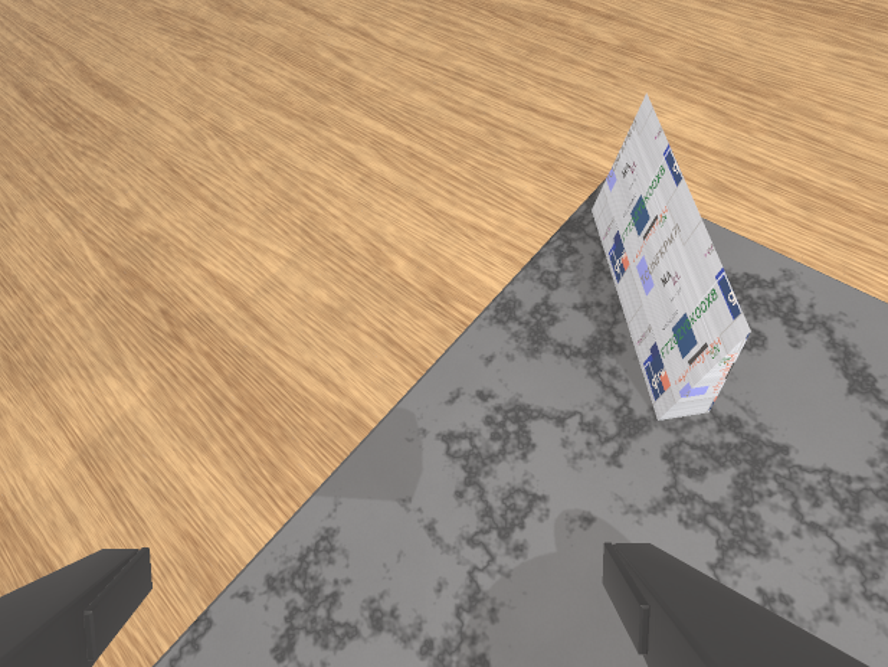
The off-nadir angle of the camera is 31°.
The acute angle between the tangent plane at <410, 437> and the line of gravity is 90°.
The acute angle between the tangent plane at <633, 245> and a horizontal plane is 73°.
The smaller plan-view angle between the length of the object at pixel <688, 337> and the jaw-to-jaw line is 85°.
